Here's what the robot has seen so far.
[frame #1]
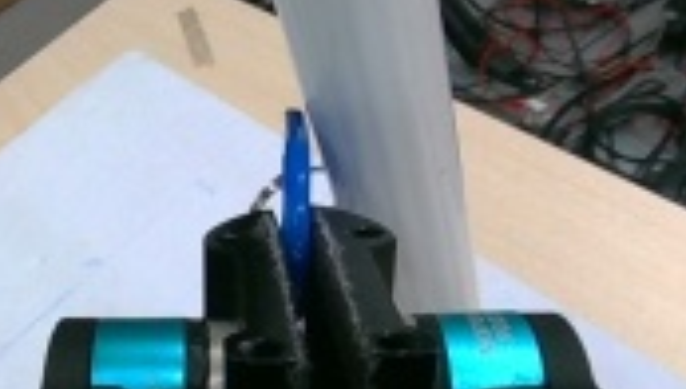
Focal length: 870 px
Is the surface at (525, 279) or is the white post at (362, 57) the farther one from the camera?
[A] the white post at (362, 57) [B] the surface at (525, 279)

B

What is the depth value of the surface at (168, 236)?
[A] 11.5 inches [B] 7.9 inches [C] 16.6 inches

C

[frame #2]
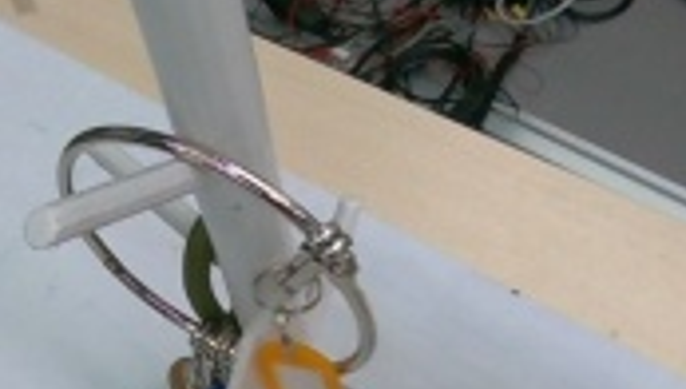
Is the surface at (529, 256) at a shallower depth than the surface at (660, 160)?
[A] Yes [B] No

A

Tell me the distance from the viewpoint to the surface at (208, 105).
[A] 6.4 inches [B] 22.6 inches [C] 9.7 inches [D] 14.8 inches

A

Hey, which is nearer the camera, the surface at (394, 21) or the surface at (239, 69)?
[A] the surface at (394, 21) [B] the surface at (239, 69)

B

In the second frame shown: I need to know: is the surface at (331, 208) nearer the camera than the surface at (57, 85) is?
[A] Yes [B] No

A

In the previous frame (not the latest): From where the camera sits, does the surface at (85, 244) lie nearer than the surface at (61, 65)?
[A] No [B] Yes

B

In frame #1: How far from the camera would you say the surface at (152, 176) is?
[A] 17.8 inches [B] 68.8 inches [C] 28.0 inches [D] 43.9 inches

A

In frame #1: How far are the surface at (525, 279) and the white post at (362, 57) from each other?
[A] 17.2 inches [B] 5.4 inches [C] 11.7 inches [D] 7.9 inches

C

